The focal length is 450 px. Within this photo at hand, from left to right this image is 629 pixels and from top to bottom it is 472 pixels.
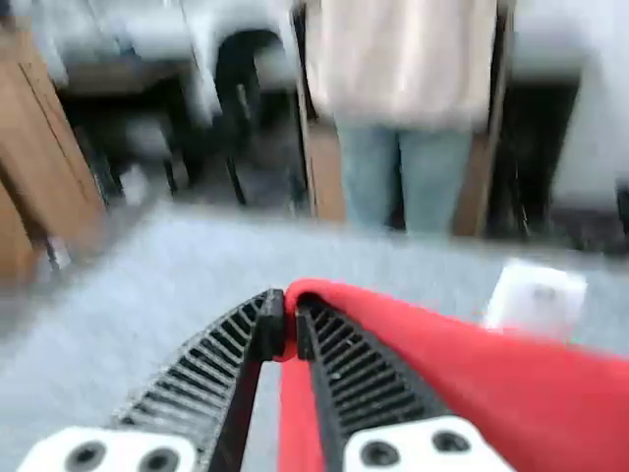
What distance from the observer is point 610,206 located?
5.977 feet

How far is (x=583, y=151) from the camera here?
1.74 metres

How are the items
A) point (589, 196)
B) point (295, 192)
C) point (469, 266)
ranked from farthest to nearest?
point (295, 192)
point (589, 196)
point (469, 266)

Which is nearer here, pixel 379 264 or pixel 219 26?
pixel 379 264

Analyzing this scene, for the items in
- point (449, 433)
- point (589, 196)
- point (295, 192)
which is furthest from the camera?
point (295, 192)

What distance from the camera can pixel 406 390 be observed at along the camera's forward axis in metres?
0.09

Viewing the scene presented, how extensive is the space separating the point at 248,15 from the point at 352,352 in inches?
85.59

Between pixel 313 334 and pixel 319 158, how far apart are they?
45.76 inches

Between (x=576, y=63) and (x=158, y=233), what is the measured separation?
1473mm

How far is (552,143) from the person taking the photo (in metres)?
1.63

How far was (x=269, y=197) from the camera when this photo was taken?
89.02 inches

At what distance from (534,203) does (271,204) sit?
1.15 m

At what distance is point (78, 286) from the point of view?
0.64 m

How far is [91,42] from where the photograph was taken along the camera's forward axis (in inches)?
88.48

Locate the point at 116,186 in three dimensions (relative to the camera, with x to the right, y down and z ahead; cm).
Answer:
(-98.9, -24.4, 237.2)

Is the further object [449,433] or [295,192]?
[295,192]

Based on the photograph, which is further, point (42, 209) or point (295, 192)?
point (295, 192)

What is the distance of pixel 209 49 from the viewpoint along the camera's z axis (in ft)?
7.08

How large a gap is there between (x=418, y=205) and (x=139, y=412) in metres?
1.05

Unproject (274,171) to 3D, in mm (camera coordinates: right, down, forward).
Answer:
(-161, -339, 2490)

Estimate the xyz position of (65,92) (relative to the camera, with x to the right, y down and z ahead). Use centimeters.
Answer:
(-108.7, -63.6, 204.9)

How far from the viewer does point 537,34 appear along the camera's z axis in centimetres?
159.3

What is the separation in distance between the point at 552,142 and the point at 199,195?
1604mm
